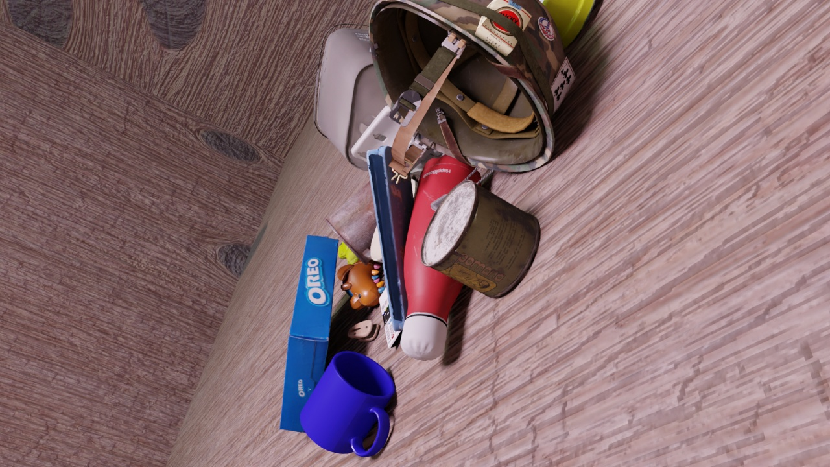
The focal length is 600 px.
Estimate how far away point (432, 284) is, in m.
0.604
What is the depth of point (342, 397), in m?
0.635
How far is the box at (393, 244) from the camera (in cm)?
67.0
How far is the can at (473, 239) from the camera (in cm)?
56.2
